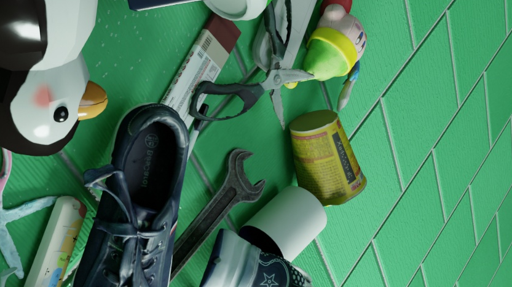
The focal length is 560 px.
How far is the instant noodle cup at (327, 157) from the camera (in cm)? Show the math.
Opposite edges: (302, 114), (341, 204)
True size ~ 13.9 cm
Apparent size = sqrt((341 - 302)**2 + (204 - 114)**2) = 98 px
Distance from the camera = focal length * true size / apparent size = 560 * 13.9 / 98 = 79.4 cm
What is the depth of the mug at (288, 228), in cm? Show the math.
Opposite edges: (260, 249), (314, 196)
True size ~ 10.6 cm
Apparent size = sqrt((314 - 260)**2 + (249 - 196)**2) = 76 px
Distance from the camera = focal length * true size / apparent size = 560 * 10.6 / 76 = 78.1 cm
